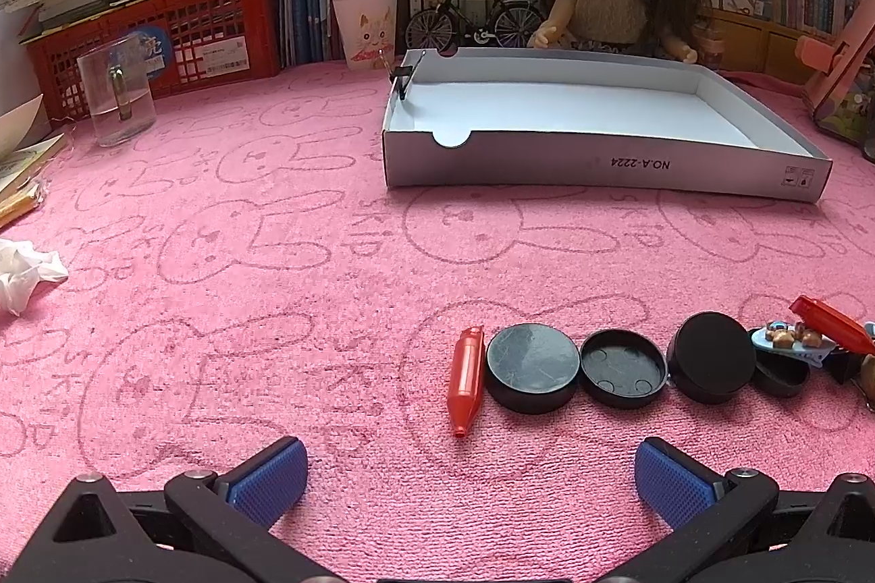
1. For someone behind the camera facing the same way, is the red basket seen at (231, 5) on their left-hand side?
yes
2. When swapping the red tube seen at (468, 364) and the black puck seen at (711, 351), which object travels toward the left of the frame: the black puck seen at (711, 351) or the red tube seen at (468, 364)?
the black puck
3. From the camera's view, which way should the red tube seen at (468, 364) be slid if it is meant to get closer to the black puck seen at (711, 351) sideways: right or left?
right
